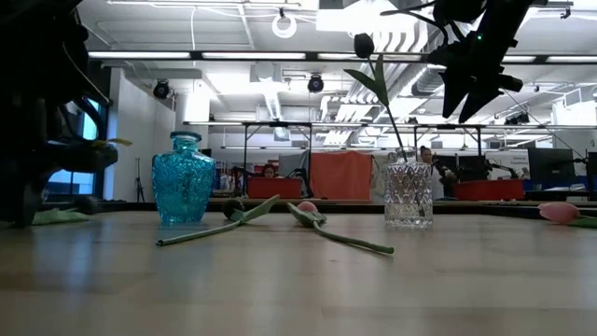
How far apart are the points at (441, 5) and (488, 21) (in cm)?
8.2
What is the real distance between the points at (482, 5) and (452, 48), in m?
0.075
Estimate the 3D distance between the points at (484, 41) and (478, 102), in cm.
10.2
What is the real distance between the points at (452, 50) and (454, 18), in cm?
5.3
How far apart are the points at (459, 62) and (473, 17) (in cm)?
11.3
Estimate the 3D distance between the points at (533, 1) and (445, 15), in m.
0.122
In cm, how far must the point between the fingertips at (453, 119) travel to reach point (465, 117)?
2.1
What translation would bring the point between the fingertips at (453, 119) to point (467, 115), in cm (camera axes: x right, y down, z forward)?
2.3, -0.8, -0.4
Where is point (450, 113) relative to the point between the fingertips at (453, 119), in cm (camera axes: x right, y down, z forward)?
-1.8, -0.8, -2.2
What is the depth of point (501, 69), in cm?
50.2
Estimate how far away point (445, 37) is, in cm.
54.0
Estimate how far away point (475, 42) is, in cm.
50.0
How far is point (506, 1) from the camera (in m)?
0.463
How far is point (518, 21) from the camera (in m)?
0.470
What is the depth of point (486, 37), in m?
0.485
